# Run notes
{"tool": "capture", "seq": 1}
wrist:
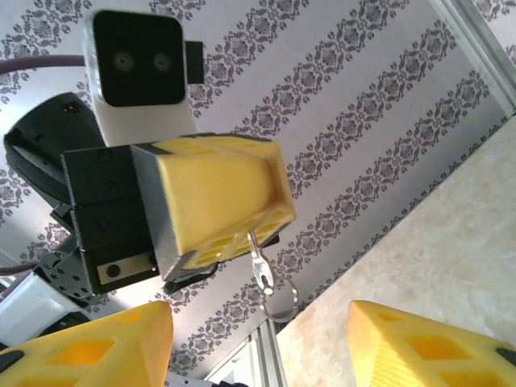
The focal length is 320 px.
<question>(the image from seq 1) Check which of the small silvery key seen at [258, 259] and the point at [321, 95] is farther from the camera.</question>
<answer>The point at [321, 95]</answer>
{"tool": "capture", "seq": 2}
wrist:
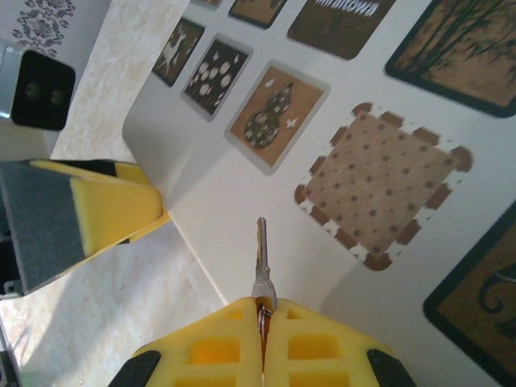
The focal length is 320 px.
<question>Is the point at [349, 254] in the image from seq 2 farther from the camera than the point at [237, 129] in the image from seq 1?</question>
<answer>No</answer>
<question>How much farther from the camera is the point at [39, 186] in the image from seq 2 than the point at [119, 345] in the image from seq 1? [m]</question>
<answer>0.067 m</answer>
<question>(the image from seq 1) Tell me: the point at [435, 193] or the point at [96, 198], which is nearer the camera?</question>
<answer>The point at [96, 198]</answer>
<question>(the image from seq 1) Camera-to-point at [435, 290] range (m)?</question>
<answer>~0.476 m</answer>
